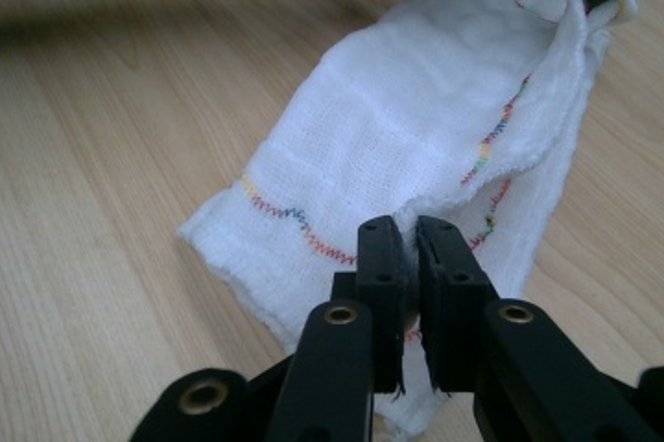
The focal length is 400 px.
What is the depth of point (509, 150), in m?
0.191
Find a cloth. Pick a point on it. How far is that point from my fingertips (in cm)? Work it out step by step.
Where the fingertips would meet: at (403, 244), depth ≈ 11.2 cm
Cloth: at (428, 124), depth ≈ 20.8 cm
Forward = object depth - fingertip depth = 20.8 - 11.2 = 9.6 cm
Right of the fingertips ≈ 2.1 cm
Down from the fingertips ≈ -5.7 cm
Distance = √(forward² + right² + down²) = √(9.6² + 2.1² + (-5.7)²) = 11.4 cm
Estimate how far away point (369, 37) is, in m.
0.218
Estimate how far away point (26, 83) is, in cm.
19.3
